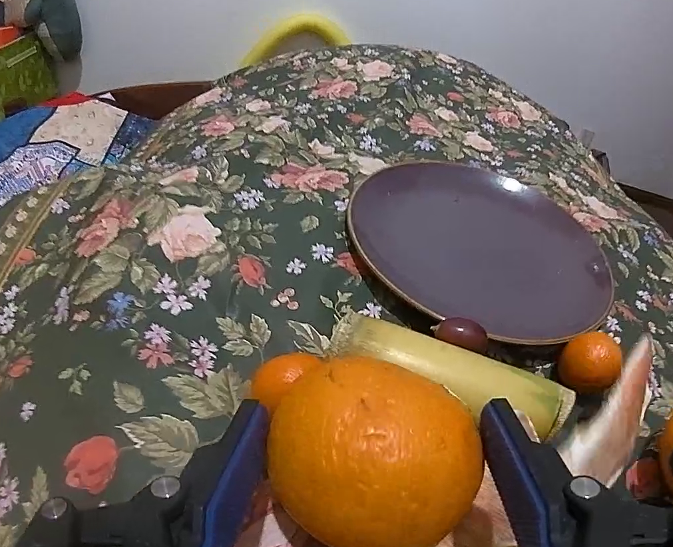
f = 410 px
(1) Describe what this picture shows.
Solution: A gripper is at a large orange fruit, with smaller orange fruits, a greenish-yellow cylinder, a dark grape and a purple plate nearby on a dark floral cloth.
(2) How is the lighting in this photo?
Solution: Rather dim indoor light
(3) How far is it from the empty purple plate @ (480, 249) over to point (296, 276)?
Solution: ~5.3 inches
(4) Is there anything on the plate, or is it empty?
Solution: The plate is empty.
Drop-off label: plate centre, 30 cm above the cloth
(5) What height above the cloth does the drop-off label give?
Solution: 30 cm
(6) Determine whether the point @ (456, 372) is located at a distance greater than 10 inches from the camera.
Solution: no
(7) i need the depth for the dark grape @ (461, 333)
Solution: ~7.4 inches
